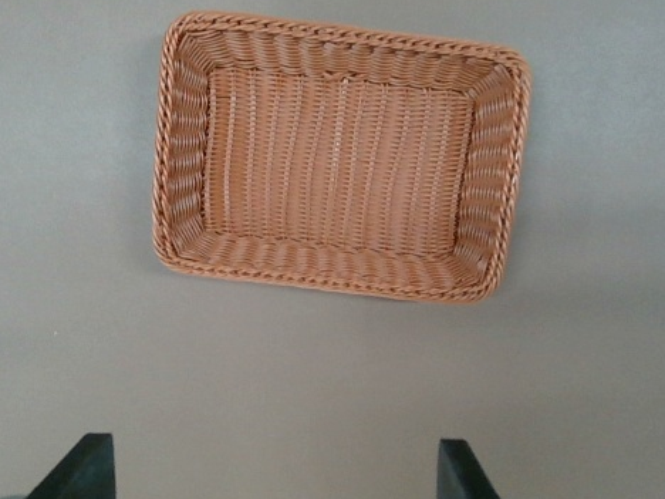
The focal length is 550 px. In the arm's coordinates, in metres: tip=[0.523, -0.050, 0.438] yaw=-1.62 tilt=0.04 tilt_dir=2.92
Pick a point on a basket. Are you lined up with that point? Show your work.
Basket: at (340, 158)
Going straight down, the gripper lands at: (302, 282)
Error right in the image ≈ 0.036 m
Error up in the image ≈ 0.110 m
Image right, in the arm's axes = (cos(yaw), sin(yaw)) = (cos(-1.62), sin(-1.62)) = (-0.049, -0.999)
Image up, in the arm's axes = (-sin(yaw), cos(yaw)) = (0.999, -0.049)
Move = error right * image right + error up * image up = 0.036 * (-0.049, -0.999) + 0.110 * (0.999, -0.049) = (0.108, -0.041) m
Goal = tip + move = (0.523, -0.050) + (0.108, -0.041) = (0.631, -0.091) m
Distance to move = sqrt(0.108^2 + (-0.041)^2) = 0.116 m
Lined up (within 0.02 m)? 0.116 >= 0.02, so no
